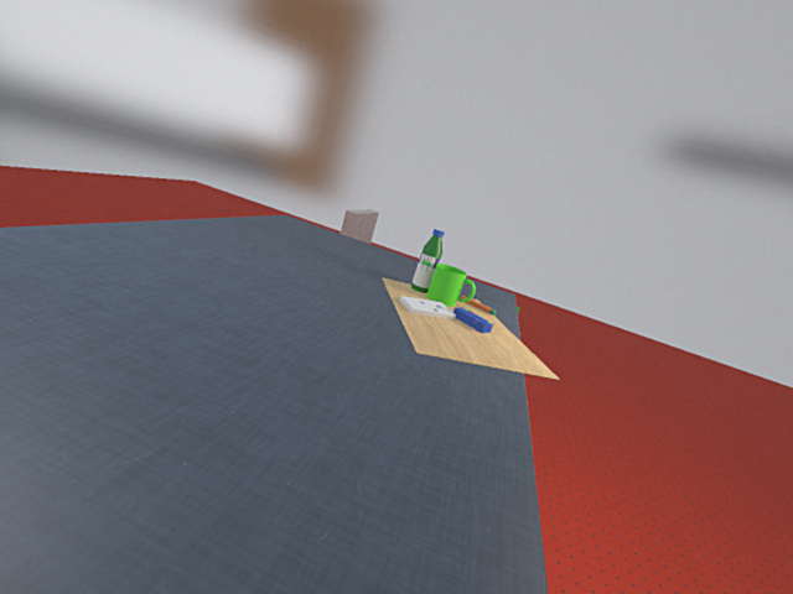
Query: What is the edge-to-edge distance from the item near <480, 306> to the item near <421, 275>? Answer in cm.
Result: About 7 cm.
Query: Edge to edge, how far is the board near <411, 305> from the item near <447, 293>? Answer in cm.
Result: About 2 cm.
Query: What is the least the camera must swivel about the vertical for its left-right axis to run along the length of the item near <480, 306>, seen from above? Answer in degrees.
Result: About 37°.
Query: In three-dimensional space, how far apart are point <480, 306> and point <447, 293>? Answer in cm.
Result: About 12 cm.
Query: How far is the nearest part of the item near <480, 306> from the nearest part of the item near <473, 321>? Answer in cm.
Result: About 12 cm.
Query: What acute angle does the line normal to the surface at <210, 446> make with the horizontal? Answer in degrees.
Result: About 90°.
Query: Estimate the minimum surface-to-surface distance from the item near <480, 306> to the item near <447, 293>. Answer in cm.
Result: About 4 cm.
